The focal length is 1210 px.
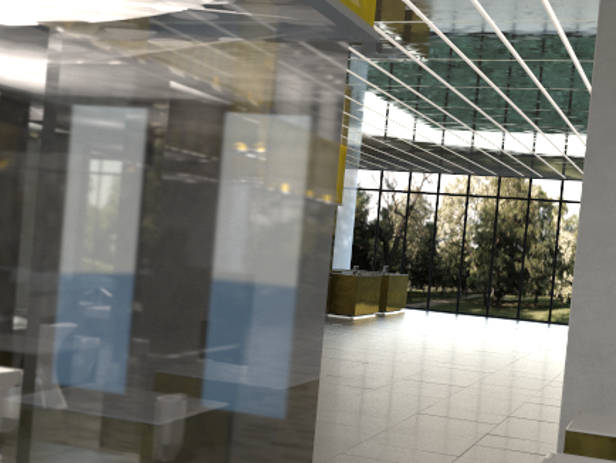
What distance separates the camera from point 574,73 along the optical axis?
2308 cm

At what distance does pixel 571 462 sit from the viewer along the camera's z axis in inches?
357

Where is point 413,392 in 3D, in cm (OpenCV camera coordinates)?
(179, 290, 2257)

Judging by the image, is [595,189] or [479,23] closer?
[595,189]

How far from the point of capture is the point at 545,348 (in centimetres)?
3748

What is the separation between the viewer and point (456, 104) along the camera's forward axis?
2881cm

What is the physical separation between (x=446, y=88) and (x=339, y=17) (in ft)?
62.8

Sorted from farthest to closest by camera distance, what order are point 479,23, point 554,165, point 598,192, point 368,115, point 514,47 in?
point 554,165, point 368,115, point 514,47, point 479,23, point 598,192

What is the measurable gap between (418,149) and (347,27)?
35011mm

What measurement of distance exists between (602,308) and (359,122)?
21.0 m

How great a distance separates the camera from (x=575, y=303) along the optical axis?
13924 millimetres

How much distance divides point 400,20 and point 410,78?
6313 mm

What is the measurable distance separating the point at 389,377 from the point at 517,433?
20.9ft

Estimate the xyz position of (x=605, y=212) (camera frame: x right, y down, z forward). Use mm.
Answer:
(3053, -191, 13878)

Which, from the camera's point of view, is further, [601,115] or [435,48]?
[435,48]

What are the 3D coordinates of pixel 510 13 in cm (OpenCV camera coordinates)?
(268, -299, 1777)

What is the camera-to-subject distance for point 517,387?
25.5 m

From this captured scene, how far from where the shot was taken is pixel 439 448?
1648cm

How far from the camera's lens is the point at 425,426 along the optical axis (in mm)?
18304

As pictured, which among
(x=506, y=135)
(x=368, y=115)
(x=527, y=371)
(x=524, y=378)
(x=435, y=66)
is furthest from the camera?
(x=506, y=135)

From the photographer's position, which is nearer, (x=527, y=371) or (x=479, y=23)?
(x=479, y=23)

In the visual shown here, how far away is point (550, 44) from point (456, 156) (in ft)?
79.8

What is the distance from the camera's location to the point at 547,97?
26786mm
